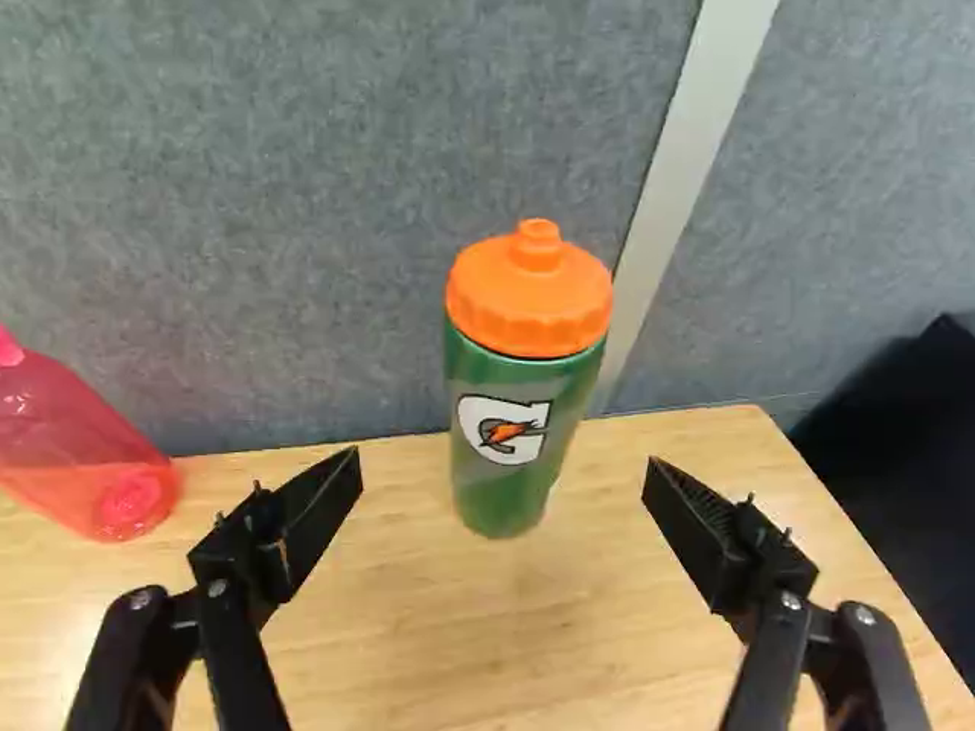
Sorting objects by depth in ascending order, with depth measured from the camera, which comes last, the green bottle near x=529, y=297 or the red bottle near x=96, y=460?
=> the red bottle
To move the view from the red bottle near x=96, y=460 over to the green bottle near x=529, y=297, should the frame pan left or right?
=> right
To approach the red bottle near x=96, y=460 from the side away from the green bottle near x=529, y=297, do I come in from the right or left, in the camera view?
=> left
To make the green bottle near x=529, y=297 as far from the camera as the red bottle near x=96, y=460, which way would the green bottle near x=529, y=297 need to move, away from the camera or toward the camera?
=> away from the camera
